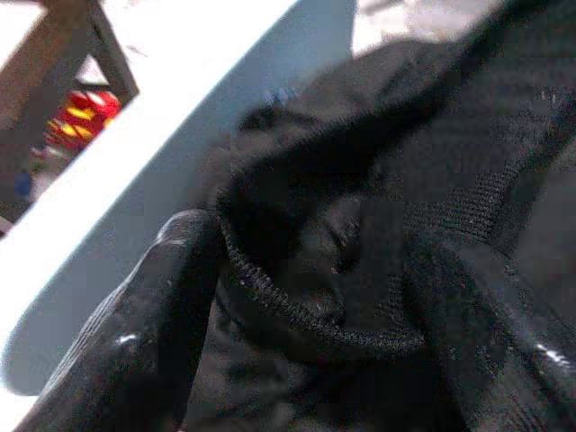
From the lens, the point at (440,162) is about 0.12m away.
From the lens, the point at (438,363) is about 0.08m away.
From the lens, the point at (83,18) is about 0.58m away.
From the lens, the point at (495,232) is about 0.10m away.
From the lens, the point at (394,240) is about 0.12m away.
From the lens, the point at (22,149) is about 0.48m away.
